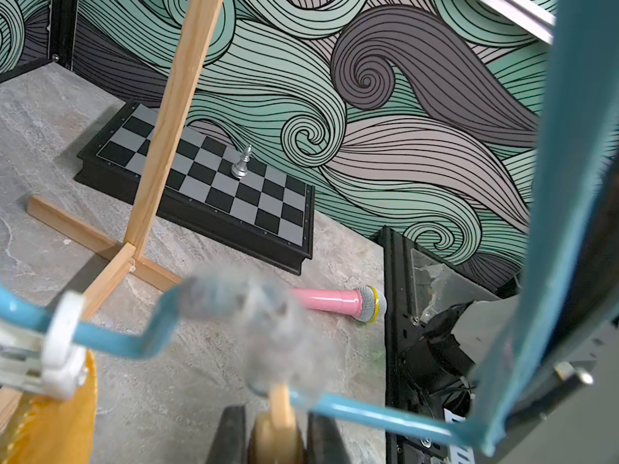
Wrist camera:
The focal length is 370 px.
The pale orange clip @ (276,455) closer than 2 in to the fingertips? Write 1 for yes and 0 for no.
1
